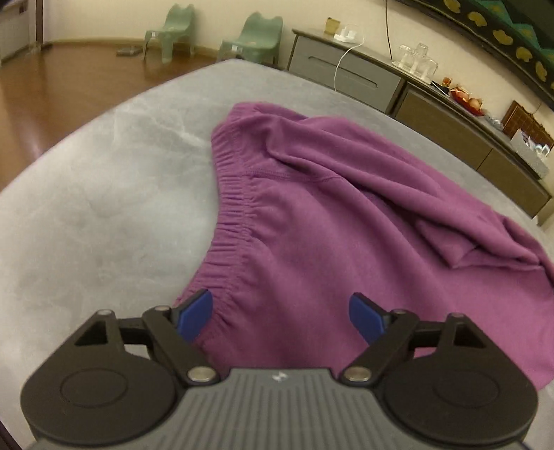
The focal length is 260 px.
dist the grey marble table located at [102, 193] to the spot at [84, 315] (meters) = 0.13
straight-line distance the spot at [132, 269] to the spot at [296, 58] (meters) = 1.49
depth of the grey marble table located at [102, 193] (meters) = 0.23
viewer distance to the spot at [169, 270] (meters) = 0.20
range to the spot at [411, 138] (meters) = 0.46
